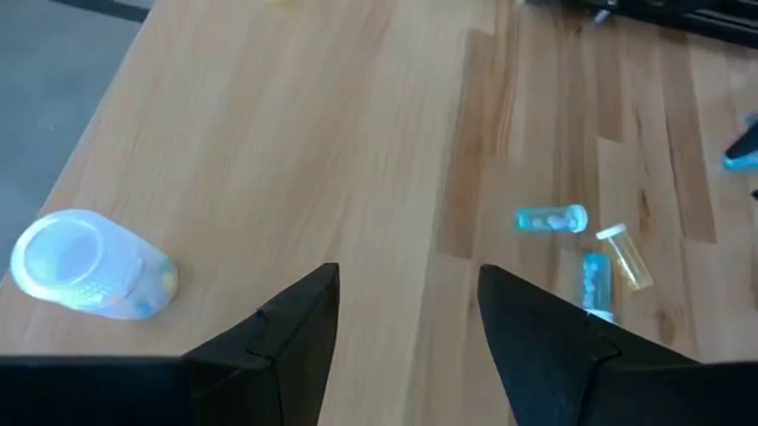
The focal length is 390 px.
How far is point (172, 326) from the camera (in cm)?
17.9
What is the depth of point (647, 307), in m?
0.37
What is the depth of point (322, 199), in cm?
21.2
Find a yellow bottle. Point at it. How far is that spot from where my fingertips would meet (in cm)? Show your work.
Where the fingertips would meet: pixel (417, 283), depth ~ 11.0 cm
Yellow bottle: pixel (624, 255), depth ~ 38.5 cm
Ahead = object depth - fingertip depth = 38.5 - 11.0 = 27.5 cm
Right of the fingertips ~ 23.6 cm
Down from the fingertips ~ 2.0 cm
Distance = sqrt(ahead**2 + right**2 + down**2) = sqrt(27.5**2 + 23.6**2 + 2.0**2) = 36.3 cm
